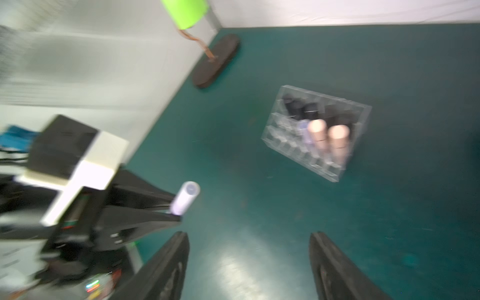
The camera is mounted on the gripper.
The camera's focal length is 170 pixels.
Prompt: Given the gripper's current pointing direction, how far ahead of the fingertips is the organizer at (329, 170) in meters? Roughly is fine. Tell me briefly.
Response: 0.19 m more.

Prompt: Find the left/right offset of the organizer at (329, 170) relative to the tips of the gripper. Report lengths in meters. Roughly is fine. Tell me briefly.
Response: 0.15 m right or so.

